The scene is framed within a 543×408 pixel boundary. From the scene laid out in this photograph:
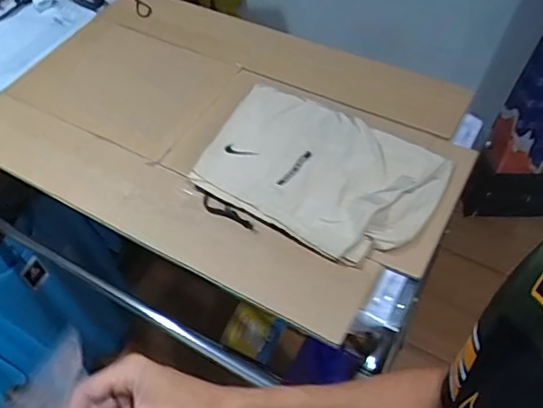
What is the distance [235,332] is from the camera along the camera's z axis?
1540 mm

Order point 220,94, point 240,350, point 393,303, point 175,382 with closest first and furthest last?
point 175,382 < point 393,303 < point 220,94 < point 240,350

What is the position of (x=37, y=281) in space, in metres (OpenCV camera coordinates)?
(-0.531, 0.175, 1.182)

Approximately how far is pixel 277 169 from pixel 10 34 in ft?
2.19

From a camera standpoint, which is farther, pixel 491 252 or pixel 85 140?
pixel 491 252

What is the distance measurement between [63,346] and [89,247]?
0.836 ft

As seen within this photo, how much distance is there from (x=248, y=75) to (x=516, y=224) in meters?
1.43

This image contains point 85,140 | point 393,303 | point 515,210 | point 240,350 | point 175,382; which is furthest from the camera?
point 515,210

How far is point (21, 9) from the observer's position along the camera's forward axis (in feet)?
3.52

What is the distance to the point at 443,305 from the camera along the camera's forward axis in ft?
5.55

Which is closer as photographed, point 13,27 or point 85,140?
point 85,140

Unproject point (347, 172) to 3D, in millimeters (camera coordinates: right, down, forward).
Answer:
(111, -46, 763)

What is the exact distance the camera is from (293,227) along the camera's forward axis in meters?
0.71

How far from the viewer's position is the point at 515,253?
6.593ft

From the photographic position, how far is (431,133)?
829 millimetres

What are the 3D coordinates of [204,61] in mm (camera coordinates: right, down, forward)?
(-123, -261, 950)

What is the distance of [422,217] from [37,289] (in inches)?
35.33

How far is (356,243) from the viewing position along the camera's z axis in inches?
27.50

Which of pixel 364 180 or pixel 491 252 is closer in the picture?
pixel 364 180

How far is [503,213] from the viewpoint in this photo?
1877 millimetres

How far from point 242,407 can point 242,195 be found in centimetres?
35.8

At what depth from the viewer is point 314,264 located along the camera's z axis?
692mm

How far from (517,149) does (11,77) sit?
1.48 metres
